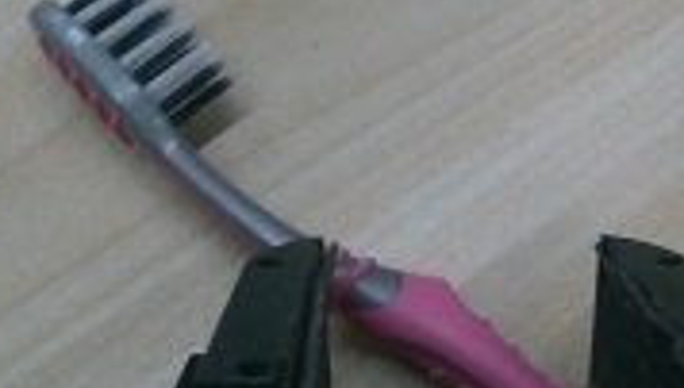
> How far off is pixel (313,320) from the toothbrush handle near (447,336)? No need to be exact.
30 mm
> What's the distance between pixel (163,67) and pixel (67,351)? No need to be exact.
44 mm
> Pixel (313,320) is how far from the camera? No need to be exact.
83 mm
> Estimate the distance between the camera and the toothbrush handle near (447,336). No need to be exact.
107 mm
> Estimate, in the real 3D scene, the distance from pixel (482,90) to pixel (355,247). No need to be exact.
32 mm
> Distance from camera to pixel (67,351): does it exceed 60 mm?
yes
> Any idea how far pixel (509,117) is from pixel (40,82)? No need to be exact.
73 mm
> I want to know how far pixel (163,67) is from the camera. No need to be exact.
128 mm
